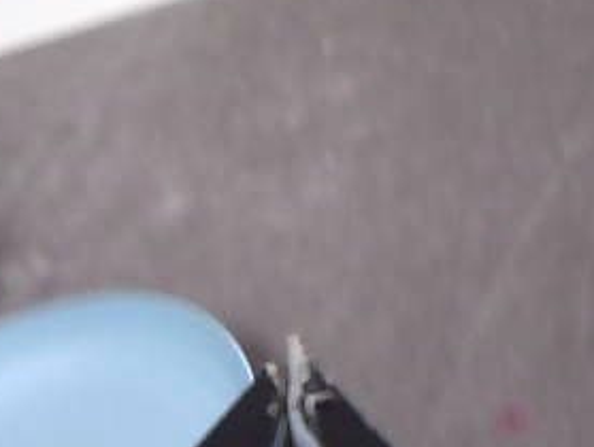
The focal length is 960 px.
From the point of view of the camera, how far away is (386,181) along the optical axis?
0.446 m

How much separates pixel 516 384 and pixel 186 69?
397mm

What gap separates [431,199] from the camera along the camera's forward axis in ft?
1.385

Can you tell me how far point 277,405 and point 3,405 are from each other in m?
0.303

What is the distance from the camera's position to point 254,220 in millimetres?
459

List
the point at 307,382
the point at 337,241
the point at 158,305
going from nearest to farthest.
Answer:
the point at 307,382 → the point at 158,305 → the point at 337,241

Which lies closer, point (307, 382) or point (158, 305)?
point (307, 382)

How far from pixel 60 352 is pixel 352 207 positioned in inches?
5.64

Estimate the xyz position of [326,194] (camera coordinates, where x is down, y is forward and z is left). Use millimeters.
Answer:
(-14, 455, -14)

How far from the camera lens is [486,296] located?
1.174ft

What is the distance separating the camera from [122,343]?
388 millimetres

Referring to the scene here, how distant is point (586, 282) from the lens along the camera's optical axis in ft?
1.135

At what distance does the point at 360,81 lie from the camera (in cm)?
54.5

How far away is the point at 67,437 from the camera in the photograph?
14.29 inches

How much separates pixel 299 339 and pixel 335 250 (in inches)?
2.25

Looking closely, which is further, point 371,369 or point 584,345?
point 371,369

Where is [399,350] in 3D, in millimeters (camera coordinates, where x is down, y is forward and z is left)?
(46, 350, -37)

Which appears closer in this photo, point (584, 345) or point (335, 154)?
point (584, 345)

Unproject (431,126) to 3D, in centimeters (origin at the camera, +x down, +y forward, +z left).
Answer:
(-4.8, 47.4, -6.6)

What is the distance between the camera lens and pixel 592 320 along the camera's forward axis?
329 millimetres

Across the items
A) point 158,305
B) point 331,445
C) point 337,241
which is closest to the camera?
point 331,445

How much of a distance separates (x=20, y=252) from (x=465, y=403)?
0.283 metres
